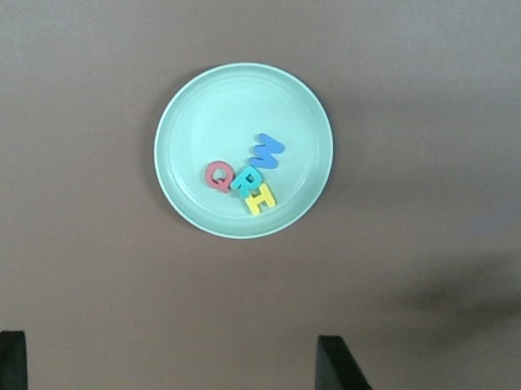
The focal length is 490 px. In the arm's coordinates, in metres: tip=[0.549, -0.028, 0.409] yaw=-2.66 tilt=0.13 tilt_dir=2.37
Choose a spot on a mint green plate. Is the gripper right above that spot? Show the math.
Mint green plate: pixel (234, 102)
Going straight down, the gripper lands at: (179, 152)
Gap right in the picture ≈ 0.064 m
Gap up in the picture ≈ 0.056 m
Picture right, in the arm's axes = (cos(yaw), sin(yaw)) = (cos(-2.66), sin(-2.66)) = (-0.886, -0.463)
Picture up, in the arm's axes = (-sin(yaw), cos(yaw)) = (0.463, -0.886)
Move = gap right × picture right + gap up × picture up = 0.064 × (-0.886, -0.463) + 0.056 × (0.463, -0.886) = (-0.031, -0.079) m
New position = tip + move = (0.549, -0.028) + (-0.031, -0.079) = (0.518, -0.107) m
Distance to move = √((-0.031)² + (-0.079)²) = 0.085 m
Lined up (within 0.02 m)? 0.085 ≥ 0.02, so no
